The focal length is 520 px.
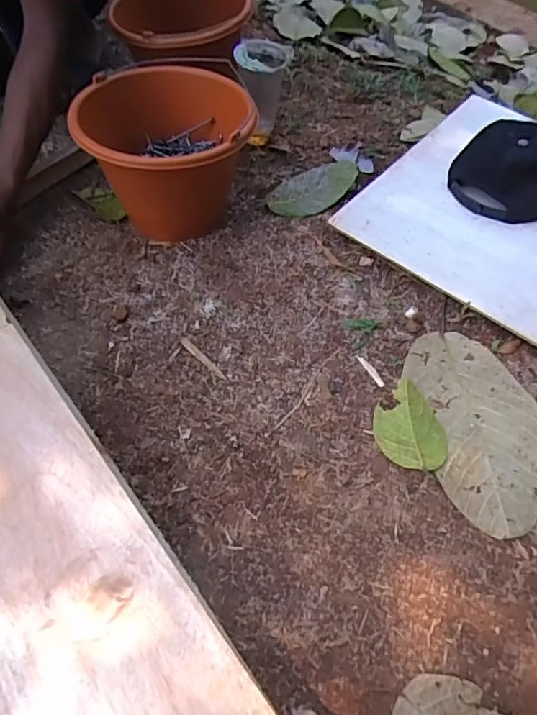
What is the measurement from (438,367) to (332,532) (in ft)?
0.868

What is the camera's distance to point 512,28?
6.915 ft

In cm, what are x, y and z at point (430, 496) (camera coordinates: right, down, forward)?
(17.9, 15.4, 56.9)

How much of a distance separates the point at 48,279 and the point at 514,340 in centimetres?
64.0

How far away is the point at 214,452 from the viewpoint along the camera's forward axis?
1.942 ft

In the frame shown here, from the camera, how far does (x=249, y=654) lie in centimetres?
48.3

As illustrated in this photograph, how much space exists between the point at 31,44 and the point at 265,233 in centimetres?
40.1

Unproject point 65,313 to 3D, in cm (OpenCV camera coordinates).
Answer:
(-27.0, -5.8, 68.4)

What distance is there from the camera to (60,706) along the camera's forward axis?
1.288 feet

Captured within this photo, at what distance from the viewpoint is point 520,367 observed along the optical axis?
67.6 centimetres

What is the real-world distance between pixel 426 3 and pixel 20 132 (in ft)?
7.036

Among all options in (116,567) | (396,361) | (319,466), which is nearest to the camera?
(116,567)

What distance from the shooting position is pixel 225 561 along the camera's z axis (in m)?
0.523

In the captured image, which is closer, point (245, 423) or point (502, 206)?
point (245, 423)

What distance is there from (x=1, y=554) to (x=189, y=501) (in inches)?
7.19

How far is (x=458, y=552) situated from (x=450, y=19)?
2285mm

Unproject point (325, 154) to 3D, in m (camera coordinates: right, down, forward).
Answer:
(0.099, -0.352, 0.892)

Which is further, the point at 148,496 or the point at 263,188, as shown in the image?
the point at 263,188

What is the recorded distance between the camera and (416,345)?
696mm

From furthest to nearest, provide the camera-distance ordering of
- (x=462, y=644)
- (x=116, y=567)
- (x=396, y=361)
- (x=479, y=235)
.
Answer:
1. (x=479, y=235)
2. (x=396, y=361)
3. (x=462, y=644)
4. (x=116, y=567)

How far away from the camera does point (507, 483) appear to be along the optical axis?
57.7 cm

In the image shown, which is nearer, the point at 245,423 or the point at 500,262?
the point at 245,423

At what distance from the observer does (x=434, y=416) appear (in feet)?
2.068
